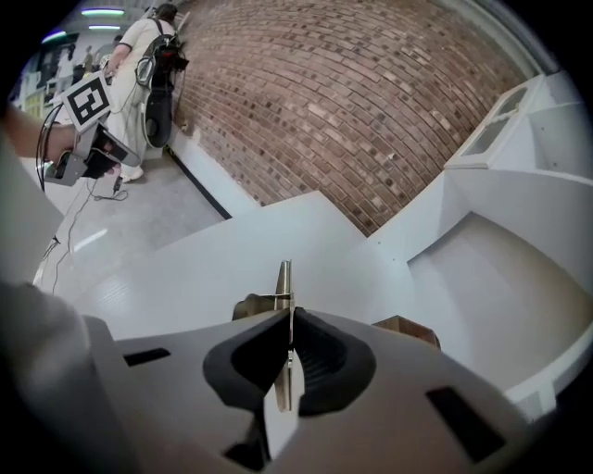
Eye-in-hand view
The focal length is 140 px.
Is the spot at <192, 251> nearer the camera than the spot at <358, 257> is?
Yes
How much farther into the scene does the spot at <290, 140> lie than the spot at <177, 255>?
58.5cm
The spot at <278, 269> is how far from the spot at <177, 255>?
15.5cm
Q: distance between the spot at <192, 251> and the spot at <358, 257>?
46.0cm
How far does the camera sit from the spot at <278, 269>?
23.6cm
